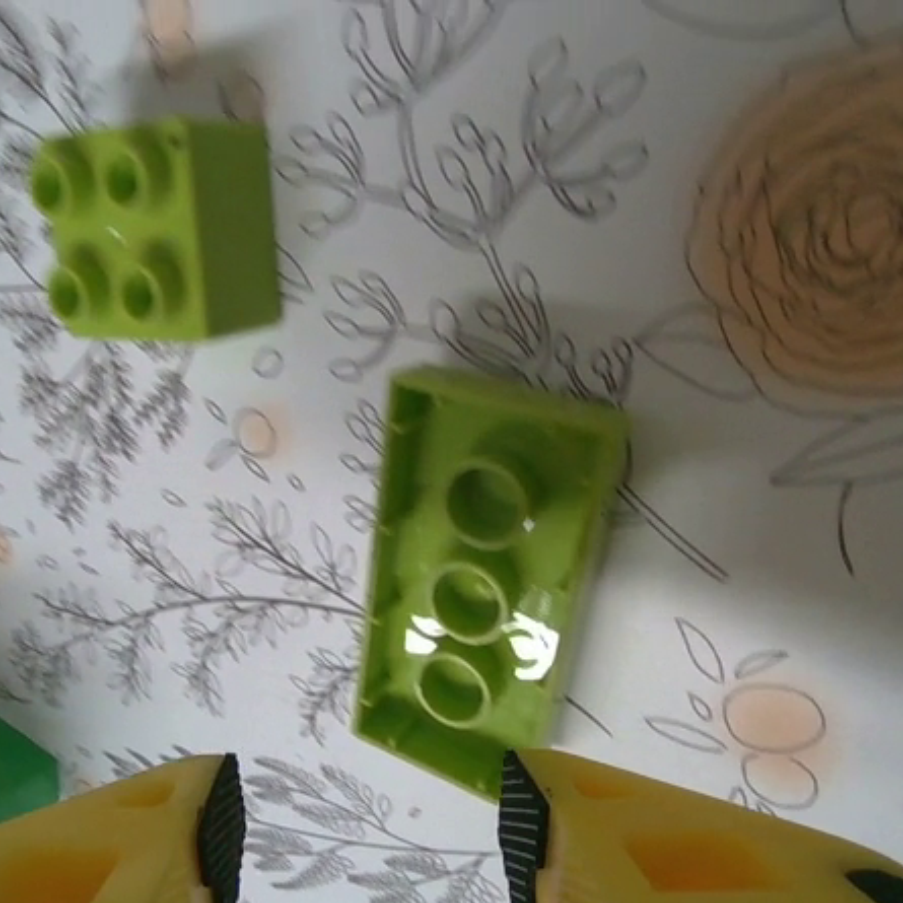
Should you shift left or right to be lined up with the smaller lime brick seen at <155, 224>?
The smaller lime brick seen at <155, 224>? left.
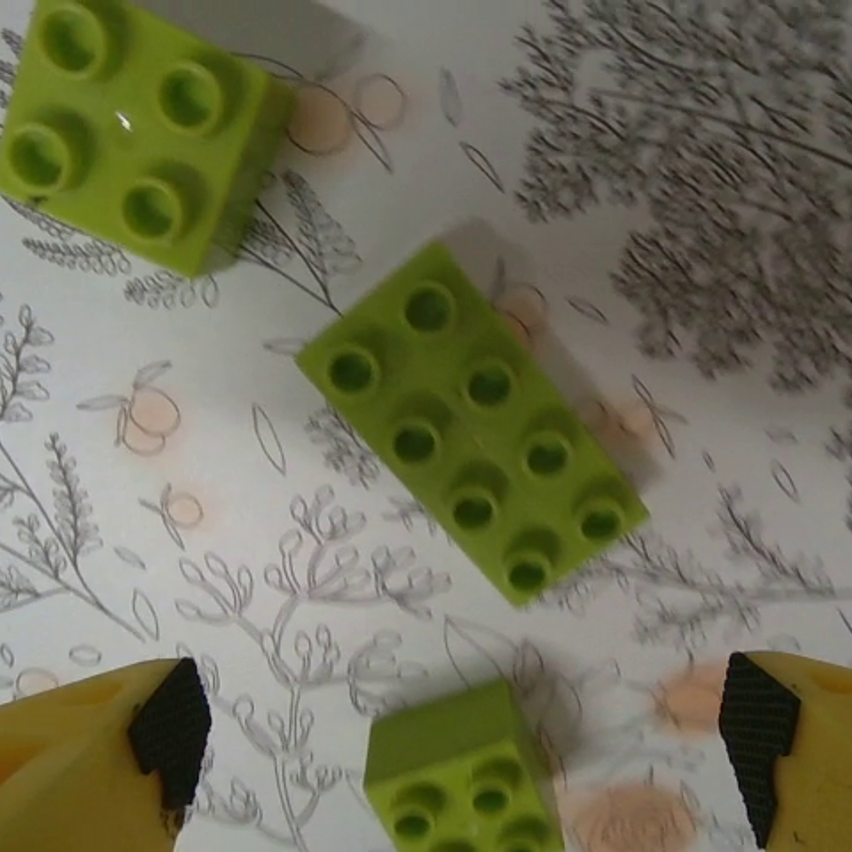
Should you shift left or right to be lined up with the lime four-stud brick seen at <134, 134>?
The lime four-stud brick seen at <134, 134>? left.
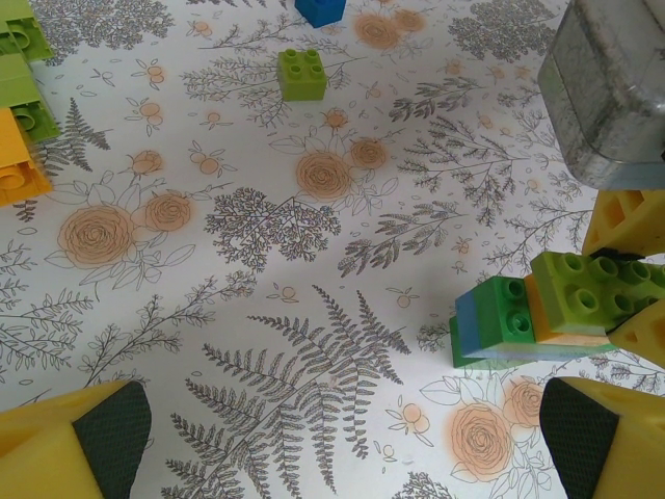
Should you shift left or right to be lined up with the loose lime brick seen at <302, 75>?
The loose lime brick seen at <302, 75>? left.
